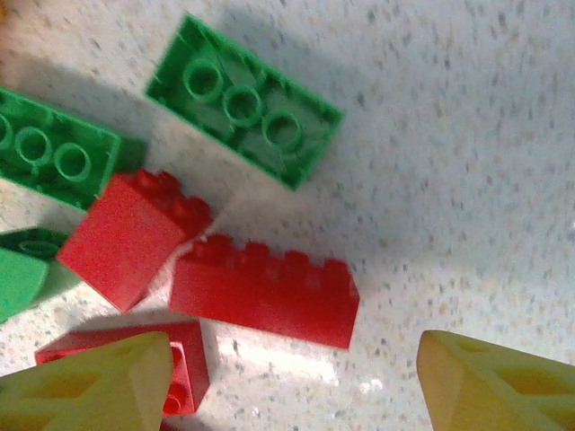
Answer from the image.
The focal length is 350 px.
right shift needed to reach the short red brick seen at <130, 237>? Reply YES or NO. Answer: NO.
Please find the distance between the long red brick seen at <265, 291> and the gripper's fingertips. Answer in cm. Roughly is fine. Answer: 3
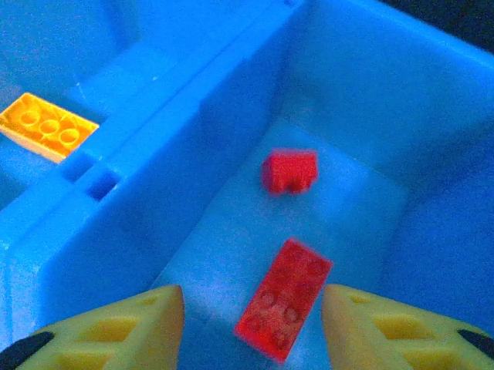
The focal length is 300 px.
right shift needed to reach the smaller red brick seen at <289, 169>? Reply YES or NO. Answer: YES.
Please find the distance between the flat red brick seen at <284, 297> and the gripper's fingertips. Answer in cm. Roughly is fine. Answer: 9
